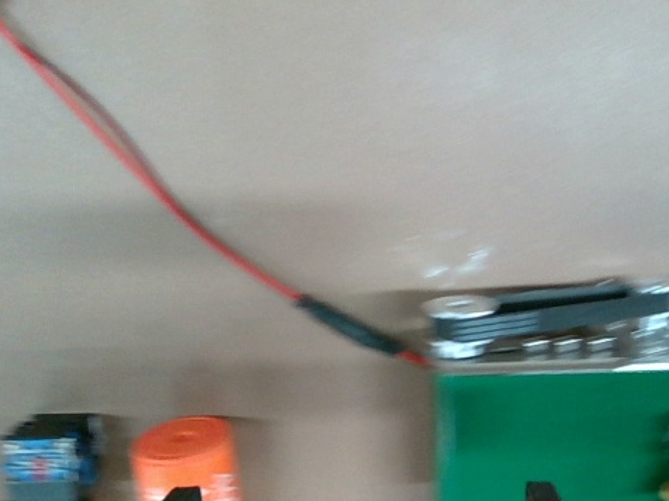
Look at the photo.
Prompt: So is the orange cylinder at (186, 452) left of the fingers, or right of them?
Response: left

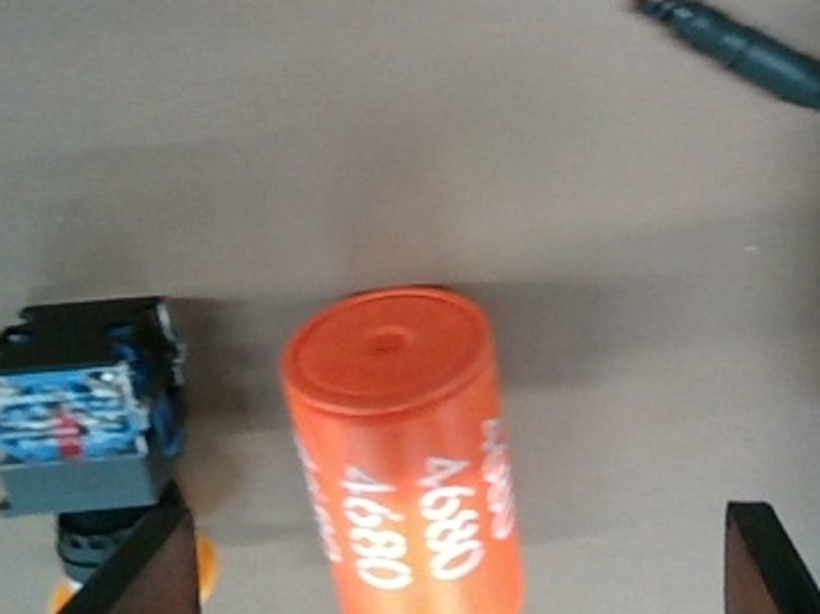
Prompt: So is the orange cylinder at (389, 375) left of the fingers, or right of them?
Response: left

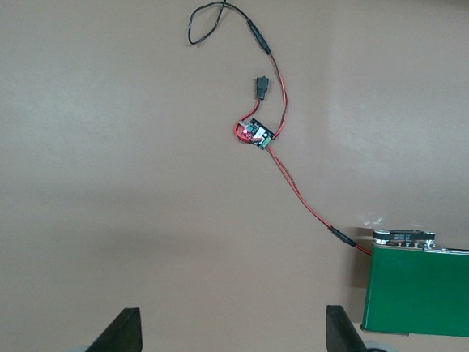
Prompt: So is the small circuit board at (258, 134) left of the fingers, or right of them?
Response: right

